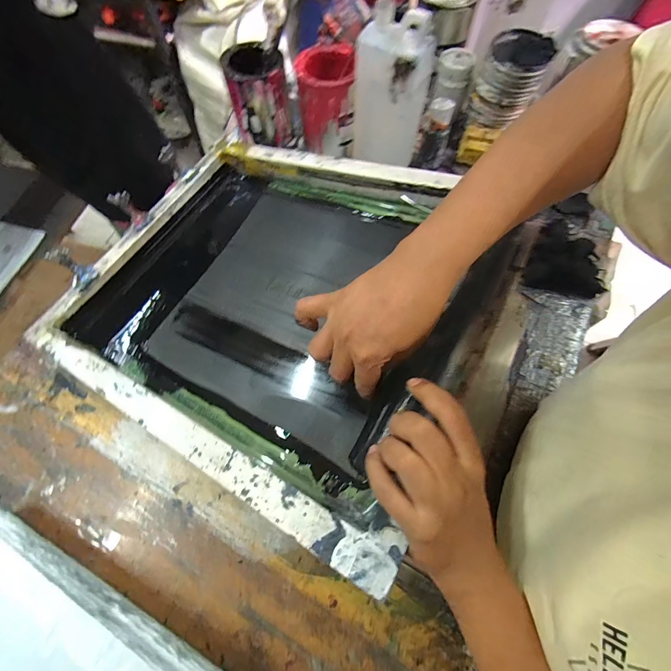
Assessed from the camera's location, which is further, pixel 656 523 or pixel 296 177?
pixel 296 177

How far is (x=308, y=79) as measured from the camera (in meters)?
0.49

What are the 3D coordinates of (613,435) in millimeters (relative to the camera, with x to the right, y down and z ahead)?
(209, 75, 245)

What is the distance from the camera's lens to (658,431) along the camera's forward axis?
21.5 cm

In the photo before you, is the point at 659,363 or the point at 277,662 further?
the point at 277,662

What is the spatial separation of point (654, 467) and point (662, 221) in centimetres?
18.8

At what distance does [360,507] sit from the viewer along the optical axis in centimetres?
30.1

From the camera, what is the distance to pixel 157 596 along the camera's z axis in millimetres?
372

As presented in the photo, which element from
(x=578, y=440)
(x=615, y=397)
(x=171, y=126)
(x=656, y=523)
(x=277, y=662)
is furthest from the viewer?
(x=171, y=126)

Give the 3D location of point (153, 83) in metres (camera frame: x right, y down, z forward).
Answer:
(-0.840, -1.166, 1.510)

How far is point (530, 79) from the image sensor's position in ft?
1.73

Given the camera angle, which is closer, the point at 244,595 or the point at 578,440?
the point at 578,440

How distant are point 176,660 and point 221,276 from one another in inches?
17.10

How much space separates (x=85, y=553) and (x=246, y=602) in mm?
202

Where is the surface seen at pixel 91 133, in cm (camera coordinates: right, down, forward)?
(-58.4, -48.3, 78.2)

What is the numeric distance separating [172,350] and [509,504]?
0.45 meters

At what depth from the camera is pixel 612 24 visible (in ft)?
1.73

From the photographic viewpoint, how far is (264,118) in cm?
58.9

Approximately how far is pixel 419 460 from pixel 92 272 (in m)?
0.53

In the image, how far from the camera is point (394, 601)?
0.36 metres

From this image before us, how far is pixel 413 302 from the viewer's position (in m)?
0.26

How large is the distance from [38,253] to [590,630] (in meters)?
1.41

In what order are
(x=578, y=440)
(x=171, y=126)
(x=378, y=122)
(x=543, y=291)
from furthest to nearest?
(x=171, y=126), (x=378, y=122), (x=543, y=291), (x=578, y=440)
